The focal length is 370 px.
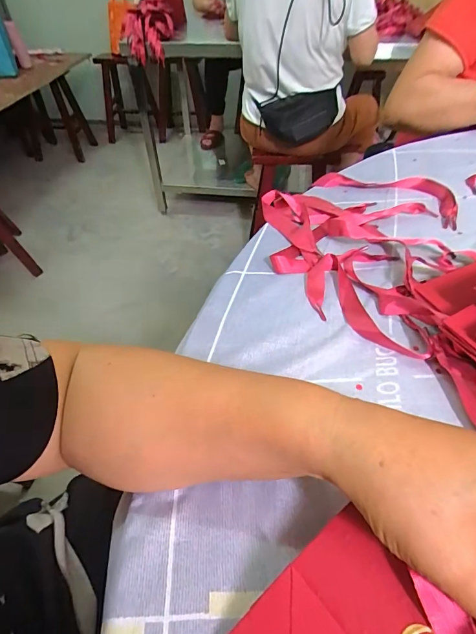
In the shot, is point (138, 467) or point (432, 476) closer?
point (432, 476)

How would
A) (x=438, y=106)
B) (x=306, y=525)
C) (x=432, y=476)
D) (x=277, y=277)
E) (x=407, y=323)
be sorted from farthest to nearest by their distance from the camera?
(x=438, y=106) → (x=277, y=277) → (x=407, y=323) → (x=306, y=525) → (x=432, y=476)

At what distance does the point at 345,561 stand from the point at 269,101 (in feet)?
4.477

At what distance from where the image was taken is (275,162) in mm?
1506

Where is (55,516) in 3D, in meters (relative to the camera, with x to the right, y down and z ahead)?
(-0.218, 0.239, 0.436)

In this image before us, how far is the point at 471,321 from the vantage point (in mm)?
307

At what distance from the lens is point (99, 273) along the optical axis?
1.797 metres

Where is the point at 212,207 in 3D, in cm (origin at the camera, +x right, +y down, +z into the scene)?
(-15.3, -65.6, 218.8)

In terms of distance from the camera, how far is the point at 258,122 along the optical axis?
1329mm

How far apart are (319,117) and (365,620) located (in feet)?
4.480

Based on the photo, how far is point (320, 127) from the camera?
1256 millimetres

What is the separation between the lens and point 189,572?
22.6 cm

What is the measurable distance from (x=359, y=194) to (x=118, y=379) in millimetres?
449

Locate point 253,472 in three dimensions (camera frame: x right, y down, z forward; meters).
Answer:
(0.009, 0.091, 0.212)

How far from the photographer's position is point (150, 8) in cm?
158.9

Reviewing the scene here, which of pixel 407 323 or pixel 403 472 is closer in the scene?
pixel 403 472

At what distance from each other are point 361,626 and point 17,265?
241.9cm

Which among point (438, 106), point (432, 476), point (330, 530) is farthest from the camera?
point (438, 106)

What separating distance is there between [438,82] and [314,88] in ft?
2.027

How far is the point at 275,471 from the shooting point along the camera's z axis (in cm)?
20.6

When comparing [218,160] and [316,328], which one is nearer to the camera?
[316,328]

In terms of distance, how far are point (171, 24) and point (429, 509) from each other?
238.1 centimetres

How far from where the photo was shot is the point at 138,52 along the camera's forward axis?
5.123ft
